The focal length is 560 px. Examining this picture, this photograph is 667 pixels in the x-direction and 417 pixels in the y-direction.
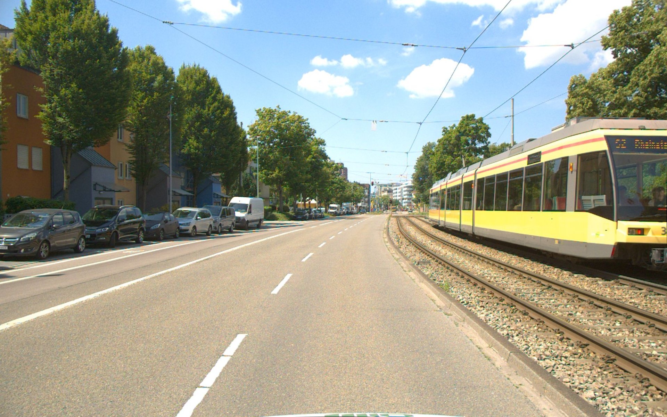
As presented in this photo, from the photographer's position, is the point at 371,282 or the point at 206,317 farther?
the point at 371,282

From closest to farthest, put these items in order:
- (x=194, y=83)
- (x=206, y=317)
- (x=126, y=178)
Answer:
(x=206, y=317)
(x=126, y=178)
(x=194, y=83)

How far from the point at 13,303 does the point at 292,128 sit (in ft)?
222

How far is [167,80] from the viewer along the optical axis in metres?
39.8

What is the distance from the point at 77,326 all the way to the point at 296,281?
5.12 metres

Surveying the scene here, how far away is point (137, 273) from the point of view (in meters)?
13.2

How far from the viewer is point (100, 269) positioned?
583 inches

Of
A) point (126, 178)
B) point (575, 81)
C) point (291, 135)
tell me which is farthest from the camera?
point (291, 135)

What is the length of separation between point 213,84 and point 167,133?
983 centimetres

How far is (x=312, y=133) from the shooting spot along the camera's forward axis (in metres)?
78.8

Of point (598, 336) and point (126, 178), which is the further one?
point (126, 178)

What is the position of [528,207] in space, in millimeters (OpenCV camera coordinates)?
(5523, 60, 16339)

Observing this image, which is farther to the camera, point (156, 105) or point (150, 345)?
point (156, 105)

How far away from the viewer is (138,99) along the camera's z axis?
38210mm

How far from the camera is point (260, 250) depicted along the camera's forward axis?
19873mm

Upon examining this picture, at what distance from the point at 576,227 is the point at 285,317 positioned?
8.05 m

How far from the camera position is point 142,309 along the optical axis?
8.30 metres

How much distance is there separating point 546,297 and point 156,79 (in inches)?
1358

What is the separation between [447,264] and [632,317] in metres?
7.31

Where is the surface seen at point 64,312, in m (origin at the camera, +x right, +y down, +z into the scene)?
(-3.89, 1.46, 7.95)

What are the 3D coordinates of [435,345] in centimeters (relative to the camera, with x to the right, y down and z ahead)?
(108, 150, 629)

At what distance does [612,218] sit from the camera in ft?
38.0

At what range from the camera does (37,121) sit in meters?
32.5
